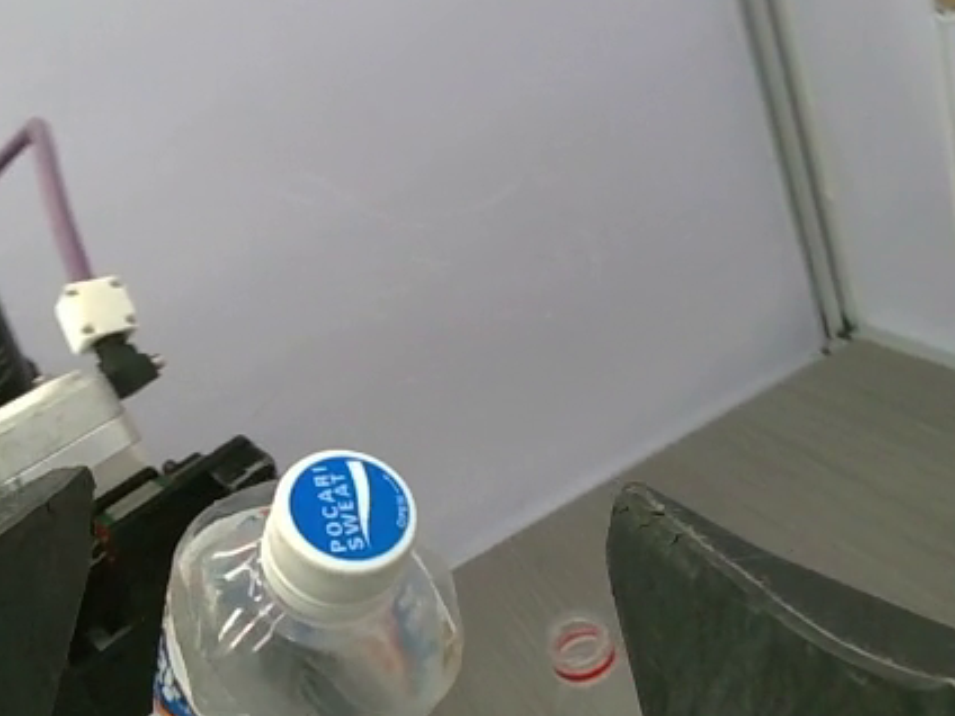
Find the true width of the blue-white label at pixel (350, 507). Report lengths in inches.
1.0 in.
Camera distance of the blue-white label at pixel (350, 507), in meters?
0.179 m.
